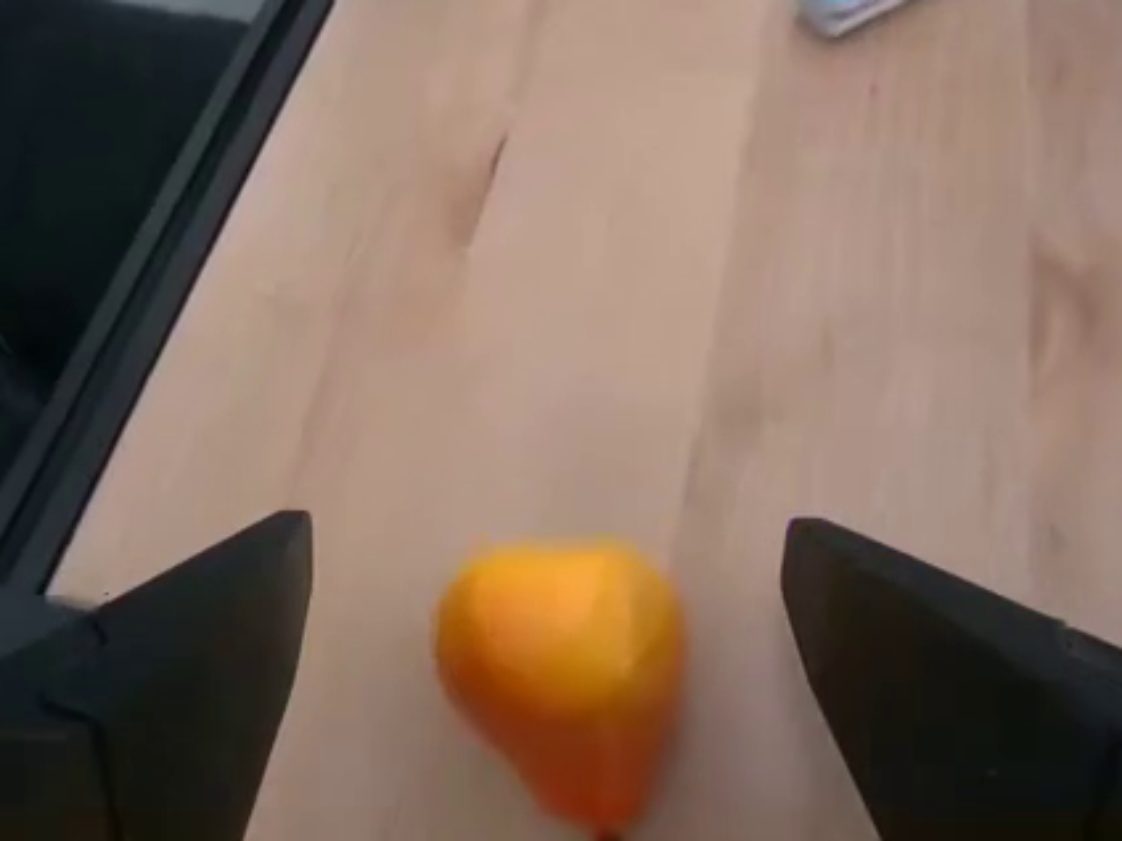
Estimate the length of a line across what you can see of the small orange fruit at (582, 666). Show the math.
True size: about 3.5 cm
Edges: (485, 553), (662, 760)
Size in pixels = sqrt((662 - 485)^2 + (760 - 553)^2) = 272 px
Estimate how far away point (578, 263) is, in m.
0.157
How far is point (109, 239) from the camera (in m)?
0.427
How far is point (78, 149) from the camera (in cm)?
45.2
